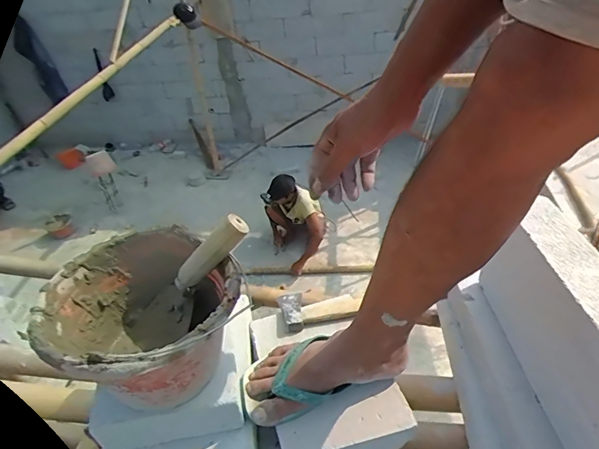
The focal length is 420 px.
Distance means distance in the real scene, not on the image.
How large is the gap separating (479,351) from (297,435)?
344 millimetres

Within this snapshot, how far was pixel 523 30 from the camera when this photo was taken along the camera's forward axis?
323mm

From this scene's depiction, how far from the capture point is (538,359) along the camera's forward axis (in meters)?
0.61

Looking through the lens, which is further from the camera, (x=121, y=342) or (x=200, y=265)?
(x=121, y=342)

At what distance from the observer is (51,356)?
0.45 m

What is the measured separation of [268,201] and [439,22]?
2484 mm

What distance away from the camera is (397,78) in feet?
1.43

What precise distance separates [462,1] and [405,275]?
11.35 inches

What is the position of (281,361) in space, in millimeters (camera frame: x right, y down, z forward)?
(-29, 213, 660)

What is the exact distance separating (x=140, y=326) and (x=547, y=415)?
585mm

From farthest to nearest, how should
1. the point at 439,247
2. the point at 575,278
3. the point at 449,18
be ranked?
the point at 575,278, the point at 439,247, the point at 449,18

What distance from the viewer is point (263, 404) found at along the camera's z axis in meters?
0.61

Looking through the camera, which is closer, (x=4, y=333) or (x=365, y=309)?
(x=365, y=309)

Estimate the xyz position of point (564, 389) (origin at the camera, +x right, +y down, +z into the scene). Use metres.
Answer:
(0.346, 0.216, 0.553)

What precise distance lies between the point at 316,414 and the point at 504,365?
0.31 m

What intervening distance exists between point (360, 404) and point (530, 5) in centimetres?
54.7

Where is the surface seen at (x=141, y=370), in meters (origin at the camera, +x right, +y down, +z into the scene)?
(-0.165, 0.153, 0.443)

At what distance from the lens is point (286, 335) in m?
0.73

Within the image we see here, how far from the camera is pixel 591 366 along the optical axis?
54.1cm

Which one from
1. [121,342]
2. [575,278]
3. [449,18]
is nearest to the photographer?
[449,18]

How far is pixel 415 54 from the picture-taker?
42.7 cm

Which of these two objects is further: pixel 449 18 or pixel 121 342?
pixel 121 342

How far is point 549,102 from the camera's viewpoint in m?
0.33
